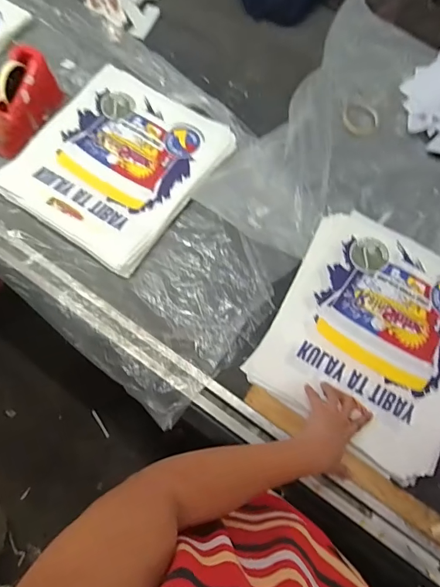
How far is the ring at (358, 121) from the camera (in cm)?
93.8
